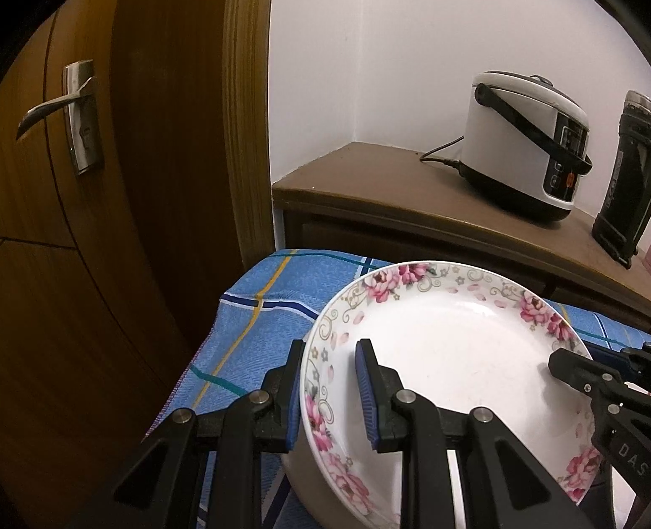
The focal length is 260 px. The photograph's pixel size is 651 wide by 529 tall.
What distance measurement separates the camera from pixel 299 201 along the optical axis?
0.962ft

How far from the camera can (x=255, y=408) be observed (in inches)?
2.69

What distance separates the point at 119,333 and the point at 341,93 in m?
0.580

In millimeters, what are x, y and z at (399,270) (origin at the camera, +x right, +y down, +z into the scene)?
(46, 3, 156)

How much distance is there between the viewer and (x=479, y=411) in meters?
0.060

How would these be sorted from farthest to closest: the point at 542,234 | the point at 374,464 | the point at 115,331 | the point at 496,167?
the point at 115,331
the point at 496,167
the point at 542,234
the point at 374,464

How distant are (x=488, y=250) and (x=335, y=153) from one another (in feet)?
1.065

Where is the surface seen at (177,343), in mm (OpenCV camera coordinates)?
(-298, 154, 438)

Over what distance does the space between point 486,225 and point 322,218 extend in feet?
0.620

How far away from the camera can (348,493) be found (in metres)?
0.056

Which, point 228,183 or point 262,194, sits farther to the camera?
point 262,194

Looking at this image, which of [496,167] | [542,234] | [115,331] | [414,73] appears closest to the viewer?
[542,234]

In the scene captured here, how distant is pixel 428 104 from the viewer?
18.89 inches

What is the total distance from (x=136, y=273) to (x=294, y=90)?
350mm

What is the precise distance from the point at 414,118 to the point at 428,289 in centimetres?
52.2

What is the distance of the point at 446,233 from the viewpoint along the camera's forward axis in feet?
0.828

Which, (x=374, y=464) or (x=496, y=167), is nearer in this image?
(x=374, y=464)

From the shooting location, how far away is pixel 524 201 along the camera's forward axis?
0.843ft

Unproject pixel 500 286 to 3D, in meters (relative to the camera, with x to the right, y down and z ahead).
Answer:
(0.122, 0.013, 0.149)

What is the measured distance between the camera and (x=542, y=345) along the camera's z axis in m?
0.121

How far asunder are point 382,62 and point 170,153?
20.32 inches

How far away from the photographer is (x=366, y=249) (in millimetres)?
299

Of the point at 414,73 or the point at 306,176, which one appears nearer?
the point at 306,176
